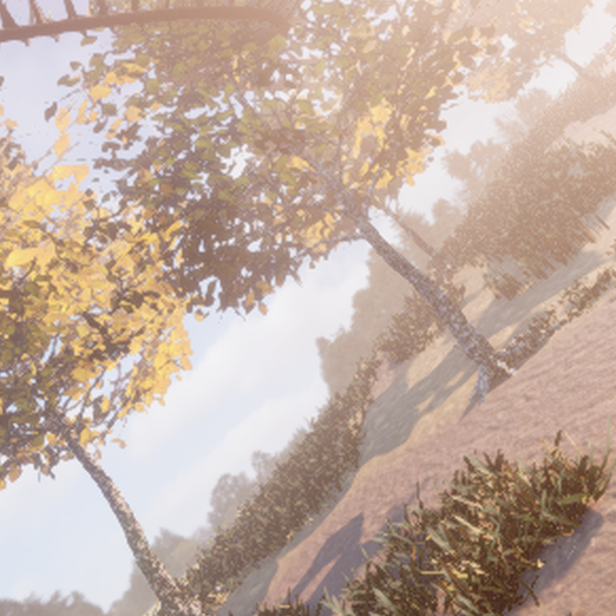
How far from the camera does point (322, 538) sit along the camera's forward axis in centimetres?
2323

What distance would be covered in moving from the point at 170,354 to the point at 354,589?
19088 millimetres

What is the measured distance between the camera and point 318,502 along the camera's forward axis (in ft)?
84.6

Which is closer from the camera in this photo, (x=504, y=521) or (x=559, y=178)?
(x=504, y=521)

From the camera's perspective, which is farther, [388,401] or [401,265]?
[388,401]

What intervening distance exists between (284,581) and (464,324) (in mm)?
9893

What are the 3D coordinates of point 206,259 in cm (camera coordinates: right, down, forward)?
(-334, -169, 2200)

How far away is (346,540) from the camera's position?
21.2 m

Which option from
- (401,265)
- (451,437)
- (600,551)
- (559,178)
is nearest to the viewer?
(600,551)

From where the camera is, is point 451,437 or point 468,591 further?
point 451,437

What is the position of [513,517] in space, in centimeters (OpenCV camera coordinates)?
(338, 336, 1201)

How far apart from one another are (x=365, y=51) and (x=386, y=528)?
560 inches

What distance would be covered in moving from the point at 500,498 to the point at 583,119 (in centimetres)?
3339

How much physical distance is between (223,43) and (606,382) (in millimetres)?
15614

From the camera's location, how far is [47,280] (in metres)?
24.8

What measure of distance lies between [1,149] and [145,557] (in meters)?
17.7

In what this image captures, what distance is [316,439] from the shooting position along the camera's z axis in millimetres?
33250

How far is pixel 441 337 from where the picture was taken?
3251 centimetres

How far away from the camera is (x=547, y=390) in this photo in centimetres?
1801

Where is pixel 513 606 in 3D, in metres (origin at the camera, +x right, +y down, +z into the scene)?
(3.04, 4.34, 11.04)

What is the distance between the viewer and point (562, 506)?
11.5 metres

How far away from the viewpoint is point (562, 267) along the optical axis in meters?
26.5

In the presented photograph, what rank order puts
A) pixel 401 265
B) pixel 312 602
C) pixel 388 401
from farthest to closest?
pixel 388 401, pixel 401 265, pixel 312 602
